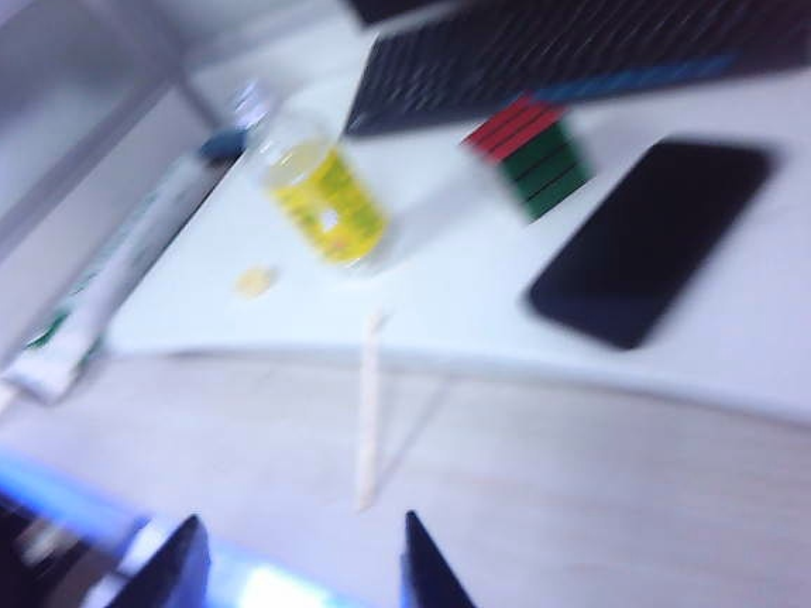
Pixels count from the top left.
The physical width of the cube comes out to 5.4 centimetres.
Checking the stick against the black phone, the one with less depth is the black phone.
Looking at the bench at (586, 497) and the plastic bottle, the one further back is the plastic bottle.
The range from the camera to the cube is 43.6 centimetres.
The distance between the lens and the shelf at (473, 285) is 44.9 centimetres.
